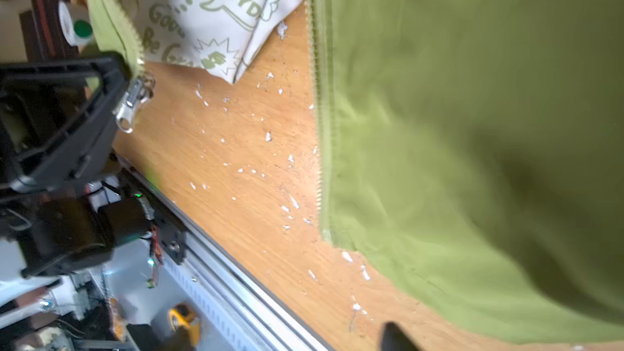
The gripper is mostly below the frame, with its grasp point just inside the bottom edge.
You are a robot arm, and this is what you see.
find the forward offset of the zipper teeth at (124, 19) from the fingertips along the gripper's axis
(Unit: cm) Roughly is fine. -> 9 centimetres
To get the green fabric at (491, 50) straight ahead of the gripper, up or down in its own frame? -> up
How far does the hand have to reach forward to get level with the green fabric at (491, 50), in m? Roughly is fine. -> 0.07 metres
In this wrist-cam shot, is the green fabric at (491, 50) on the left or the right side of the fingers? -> right
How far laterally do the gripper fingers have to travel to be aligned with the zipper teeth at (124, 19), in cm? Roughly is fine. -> left 7 centimetres
